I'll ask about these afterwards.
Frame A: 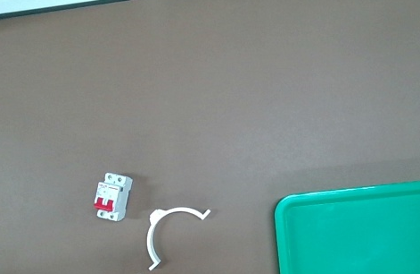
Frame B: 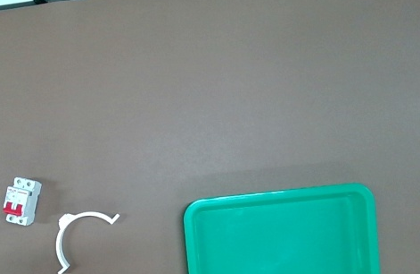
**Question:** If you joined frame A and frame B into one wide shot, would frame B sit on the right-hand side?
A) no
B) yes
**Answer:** B

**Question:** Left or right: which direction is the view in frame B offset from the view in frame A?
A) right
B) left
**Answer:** A

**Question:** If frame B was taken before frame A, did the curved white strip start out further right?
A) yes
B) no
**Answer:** B

